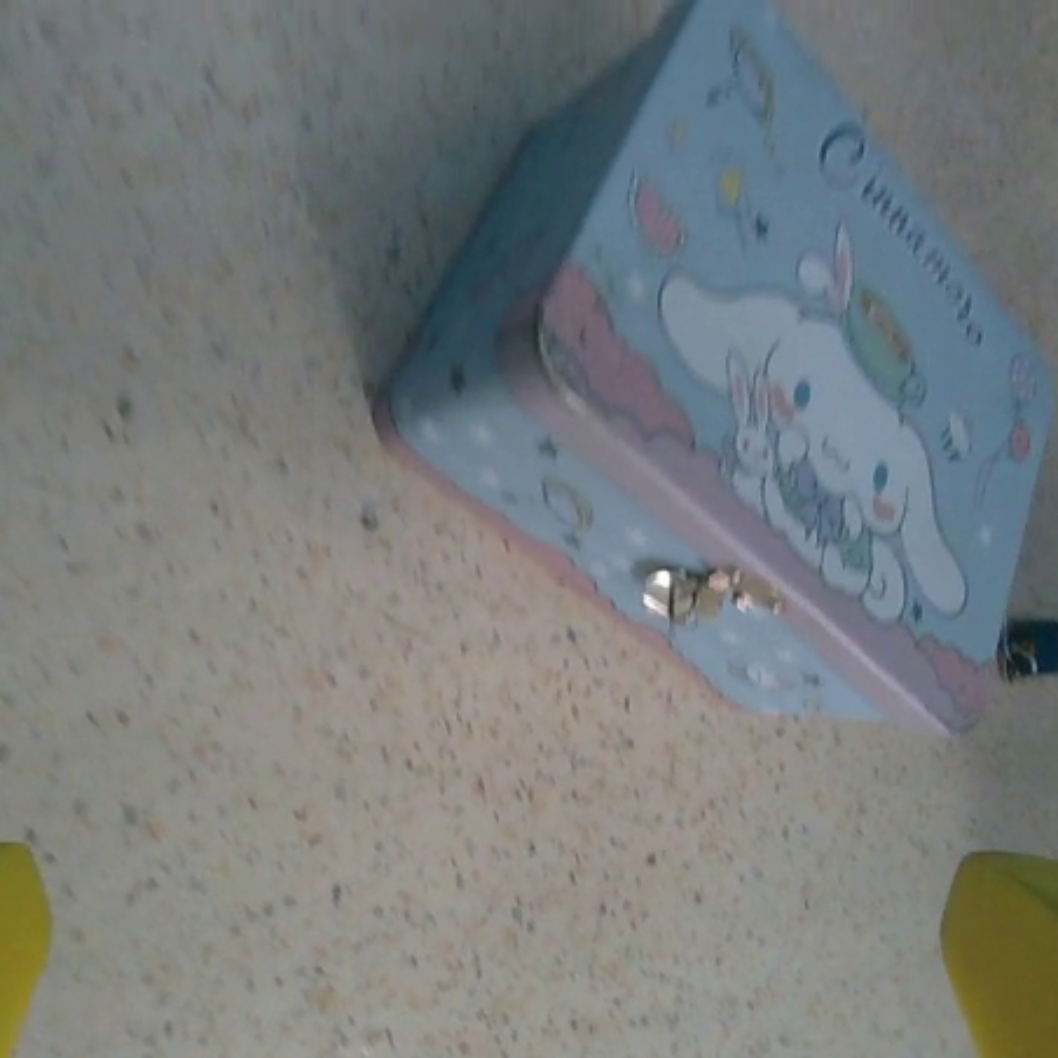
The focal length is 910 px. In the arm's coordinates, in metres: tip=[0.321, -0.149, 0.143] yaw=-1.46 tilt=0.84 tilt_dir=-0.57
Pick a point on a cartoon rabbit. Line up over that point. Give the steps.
Cartoon rabbit: at (846, 492)
Where the gripper would land: (154, 784)
Offset right in the picture ≈ 0.143 m
Offset up in the picture ≈ 0.071 m
Picture right, in the arm's axes = (cos(yaw), sin(yaw)) = (cos(-1.46), sin(-1.46)) = (0.111, -0.994)
Picture up, in the arm's axes = (-sin(yaw), cos(yaw)) = (0.994, 0.111)
Move = offset right × picture right + offset up × picture up = 0.143 × (0.111, -0.994) + 0.071 × (0.994, 0.111) = (0.086, -0.134) m
Goal = tip + move = (0.321, -0.149) + (0.086, -0.134) = (0.407, -0.283) m
Length of the move = √(0.086² + (-0.134)²) = 0.159 m
Already lined up (within 0.02 m)? 0.159 ≥ 0.02, so no
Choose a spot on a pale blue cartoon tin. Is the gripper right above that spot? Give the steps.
Pale blue cartoon tin: at (705, 356)
Where the gripper would land: (154, 784)
Offset right in the picture ≈ 0.093 m
Offset up in the picture ≈ 0.094 m
Picture right, in the arm's axes = (cos(yaw), sin(yaw)) = (cos(-1.46), sin(-1.46)) = (0.111, -0.994)
Picture up, in the arm's axes = (-sin(yaw), cos(yaw)) = (0.994, 0.111)
Move = offset right × picture right + offset up × picture up = 0.093 × (0.111, -0.994) + 0.094 × (0.994, 0.111) = (0.104, -0.082) m
Goal = tip + move = (0.321, -0.149) + (0.104, -0.082) = (0.425, -0.231) m
Length of the move = √(0.104² + (-0.082)²) = 0.132 m
Lined up (within 0.02 m)? 0.132 ≥ 0.02, so no
